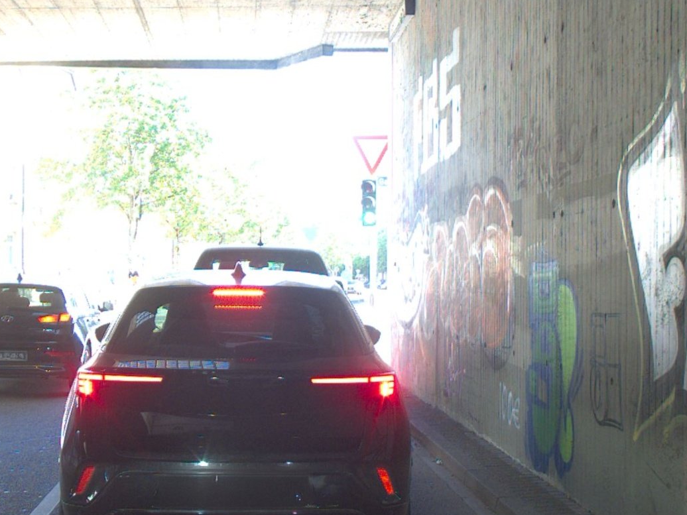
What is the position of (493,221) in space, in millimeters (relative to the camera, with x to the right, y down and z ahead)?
(1329, -300, 9614)

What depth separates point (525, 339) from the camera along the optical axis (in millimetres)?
8492

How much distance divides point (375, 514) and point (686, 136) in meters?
2.39

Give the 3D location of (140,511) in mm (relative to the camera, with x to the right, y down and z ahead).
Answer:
(-918, 1100, 4806)

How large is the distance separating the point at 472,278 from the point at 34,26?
7.67 meters

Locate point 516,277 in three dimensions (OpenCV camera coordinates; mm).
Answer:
(1405, 153, 8775)

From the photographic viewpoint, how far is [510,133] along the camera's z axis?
899 cm

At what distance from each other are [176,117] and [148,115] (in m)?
2.19

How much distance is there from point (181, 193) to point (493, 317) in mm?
51821

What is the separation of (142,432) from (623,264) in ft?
9.90

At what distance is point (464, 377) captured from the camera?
10827mm

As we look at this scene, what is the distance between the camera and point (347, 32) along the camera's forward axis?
51.8 feet

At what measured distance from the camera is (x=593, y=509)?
6.75 meters

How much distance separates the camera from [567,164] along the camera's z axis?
7.39 metres

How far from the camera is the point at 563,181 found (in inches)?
296

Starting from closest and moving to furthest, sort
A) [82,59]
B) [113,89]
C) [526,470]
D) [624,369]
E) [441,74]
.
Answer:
[624,369] → [526,470] → [441,74] → [82,59] → [113,89]

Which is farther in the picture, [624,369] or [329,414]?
[624,369]

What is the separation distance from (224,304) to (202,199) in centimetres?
5645

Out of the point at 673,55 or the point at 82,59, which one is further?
the point at 82,59

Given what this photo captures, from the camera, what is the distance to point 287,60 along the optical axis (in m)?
17.4

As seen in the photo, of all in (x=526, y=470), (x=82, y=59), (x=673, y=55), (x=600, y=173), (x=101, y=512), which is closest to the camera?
(x=101, y=512)

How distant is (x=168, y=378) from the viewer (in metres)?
4.98

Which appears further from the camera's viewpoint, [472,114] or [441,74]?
[441,74]
